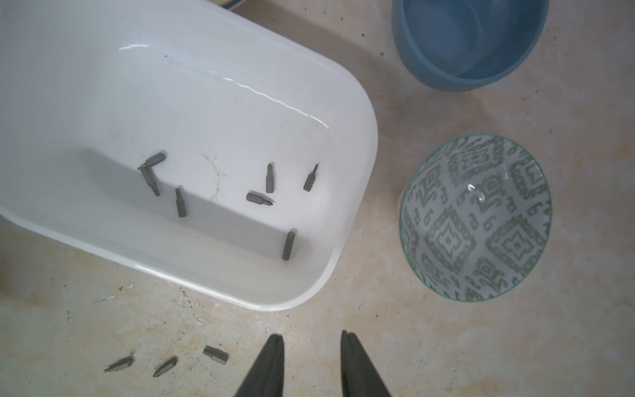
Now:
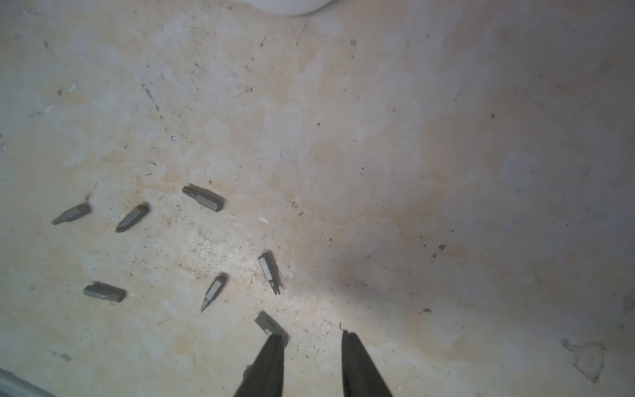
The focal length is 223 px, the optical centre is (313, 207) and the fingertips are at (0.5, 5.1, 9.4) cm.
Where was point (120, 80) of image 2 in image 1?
[165, 284]
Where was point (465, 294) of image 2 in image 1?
out of view
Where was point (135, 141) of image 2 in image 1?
[171, 319]
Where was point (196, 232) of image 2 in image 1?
[208, 374]
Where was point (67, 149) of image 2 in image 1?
[121, 323]
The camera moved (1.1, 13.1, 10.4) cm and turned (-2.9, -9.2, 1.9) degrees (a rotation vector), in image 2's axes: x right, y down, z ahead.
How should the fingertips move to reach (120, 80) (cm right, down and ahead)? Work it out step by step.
Same point in image 1: (165, 284)
Lens distortion: small, but non-square pixels can throw off triangulation
Depth ≈ 13.1 cm
Right of the camera ≈ -11.4 cm
Down from the camera ≈ -7.0 cm
Offset = (right, down, depth) - fingertips = (-11.4, -7.0, 13.1) - (0.5, 5.1, 9.4) = (-11.9, -12.1, 3.7) cm
Between the fingers? no
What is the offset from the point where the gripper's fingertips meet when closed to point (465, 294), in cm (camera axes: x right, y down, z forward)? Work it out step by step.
Same point in image 1: out of view, so can't triangulate
Depth ≈ 12.7 cm
Right of the camera ≈ 8.7 cm
Down from the camera ≈ 4.6 cm
Offset = (right, down, depth) - fingertips = (8.7, 4.6, 12.7) - (0.5, 5.1, 9.4) = (8.2, -0.5, 3.3) cm
Between the fingers? no
